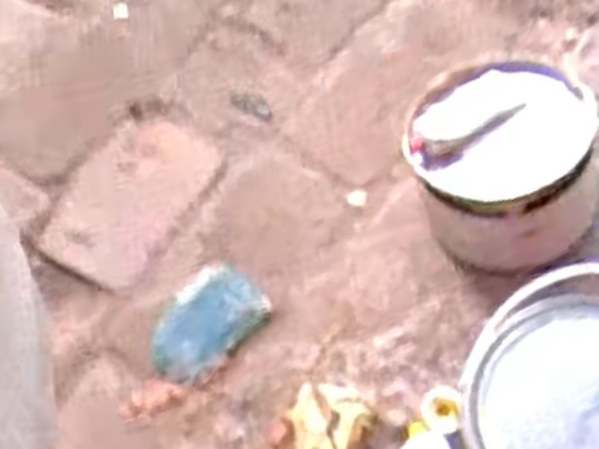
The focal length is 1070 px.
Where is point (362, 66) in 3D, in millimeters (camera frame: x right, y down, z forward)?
(60, -152, 1030)

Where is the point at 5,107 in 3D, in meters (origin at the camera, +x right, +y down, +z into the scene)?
(-0.277, -0.111, 1.040)

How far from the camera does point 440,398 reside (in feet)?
2.773

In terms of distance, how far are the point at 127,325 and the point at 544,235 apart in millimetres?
362

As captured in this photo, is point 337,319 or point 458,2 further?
point 458,2

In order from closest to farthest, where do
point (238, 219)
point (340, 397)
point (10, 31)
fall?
point (340, 397)
point (238, 219)
point (10, 31)

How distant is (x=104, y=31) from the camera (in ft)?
3.548

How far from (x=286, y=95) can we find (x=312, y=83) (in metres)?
0.028

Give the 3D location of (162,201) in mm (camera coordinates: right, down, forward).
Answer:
(-123, -20, 980)

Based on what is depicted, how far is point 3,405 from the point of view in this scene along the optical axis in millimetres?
524

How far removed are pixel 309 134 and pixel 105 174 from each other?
0.192 metres

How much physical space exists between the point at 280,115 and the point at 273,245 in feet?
0.467

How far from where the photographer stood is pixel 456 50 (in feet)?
3.379

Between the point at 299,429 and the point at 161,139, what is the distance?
31.5 centimetres

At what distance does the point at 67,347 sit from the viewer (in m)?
0.931

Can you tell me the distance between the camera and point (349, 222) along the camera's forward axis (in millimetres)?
955

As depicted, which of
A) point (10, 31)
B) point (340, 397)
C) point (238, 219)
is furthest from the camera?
point (10, 31)

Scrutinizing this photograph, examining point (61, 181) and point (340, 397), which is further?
point (61, 181)

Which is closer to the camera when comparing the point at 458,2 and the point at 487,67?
the point at 487,67

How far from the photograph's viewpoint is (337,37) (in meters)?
1.046

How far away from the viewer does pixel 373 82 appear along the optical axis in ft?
3.353

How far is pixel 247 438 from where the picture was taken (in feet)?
2.816

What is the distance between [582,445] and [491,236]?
21.2 centimetres
